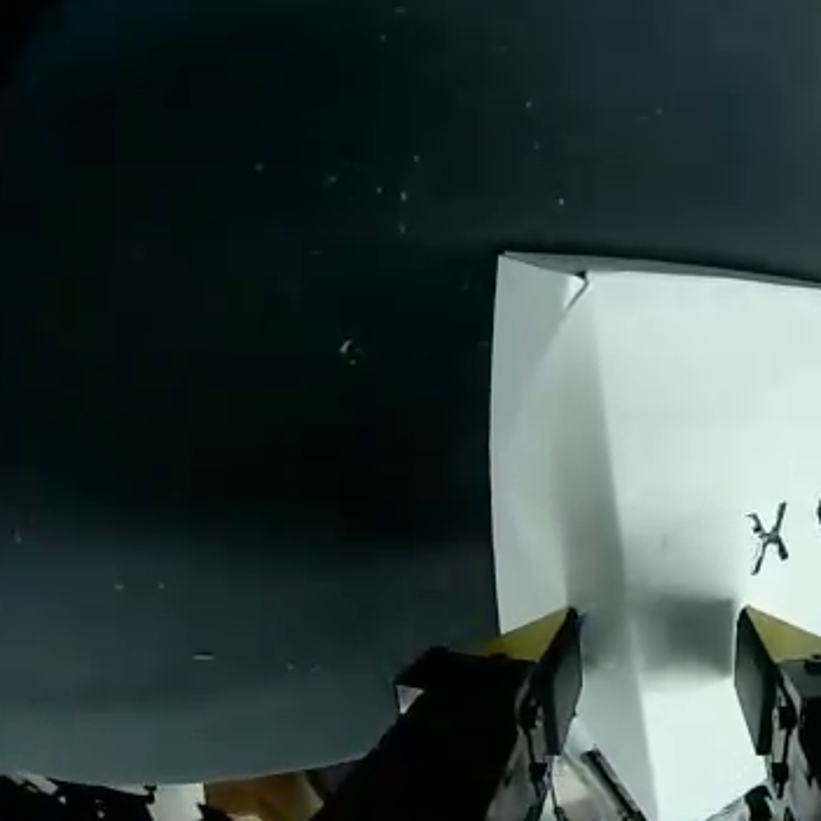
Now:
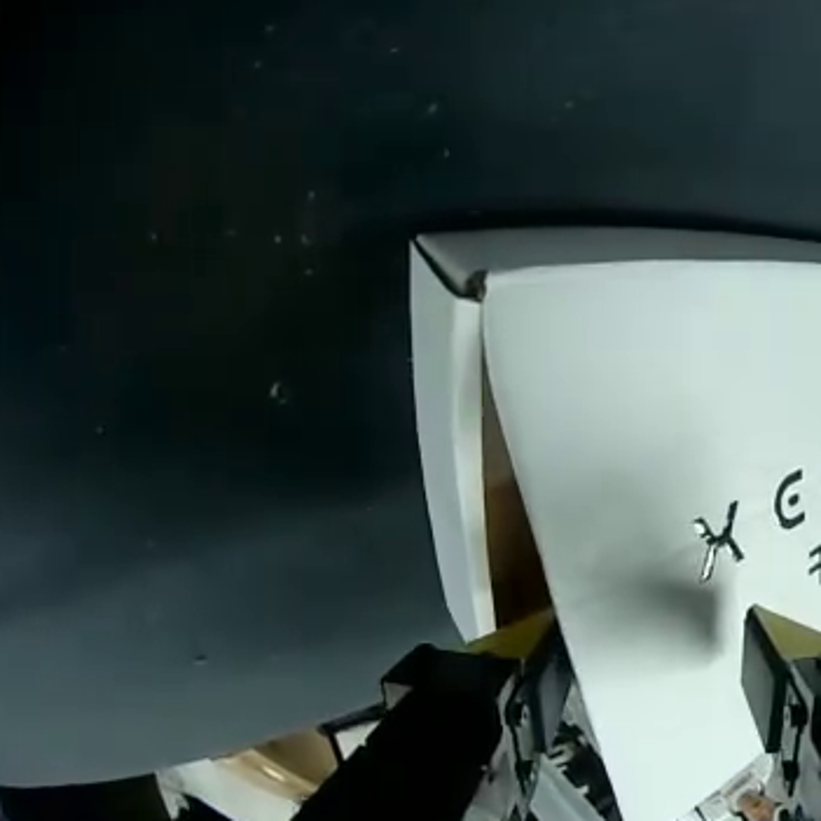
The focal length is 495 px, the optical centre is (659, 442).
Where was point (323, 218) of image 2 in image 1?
[429, 204]
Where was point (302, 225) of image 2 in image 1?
[409, 207]
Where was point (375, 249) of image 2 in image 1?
[472, 241]
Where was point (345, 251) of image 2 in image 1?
[444, 238]
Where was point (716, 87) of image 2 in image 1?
[765, 135]
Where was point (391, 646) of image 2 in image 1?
hidden
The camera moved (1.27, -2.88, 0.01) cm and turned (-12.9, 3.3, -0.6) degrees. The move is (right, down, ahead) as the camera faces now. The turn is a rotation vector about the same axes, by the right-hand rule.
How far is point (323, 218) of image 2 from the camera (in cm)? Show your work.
Match in image 1: (429, 204)
Lens distortion: too large to triangulate
Depth by eye ≈ 7.9 cm
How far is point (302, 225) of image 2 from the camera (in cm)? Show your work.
Match in image 1: (409, 207)
Lens distortion: too large to triangulate
Depth by eye ≈ 7.6 cm
